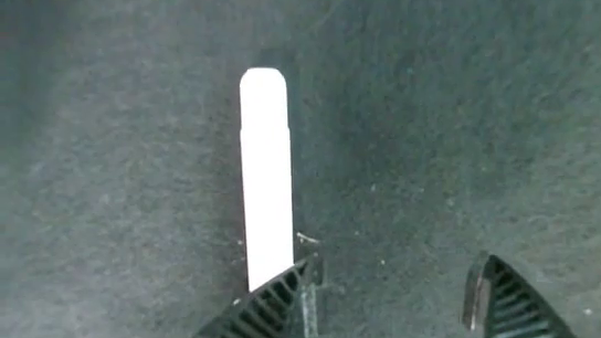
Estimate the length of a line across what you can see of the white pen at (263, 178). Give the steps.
Actual span ≈ 1.5 cm
Opposite edges: (242, 179), (290, 177)
Apparent span = sqrt((290 - 242)^2 + (179 - 177)^2) = 48 px
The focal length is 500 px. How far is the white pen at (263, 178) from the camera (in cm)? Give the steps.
Distance = focal length * actual span / apparent span = 500 * 1.5 / 48 = 15.6 cm
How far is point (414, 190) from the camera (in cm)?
16.1
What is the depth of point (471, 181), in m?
0.162
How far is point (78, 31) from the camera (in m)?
0.139
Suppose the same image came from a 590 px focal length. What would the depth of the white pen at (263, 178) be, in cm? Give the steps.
Distance = focal length * actual span / apparent span = 590 * 1.5 / 48 = 18.4 cm
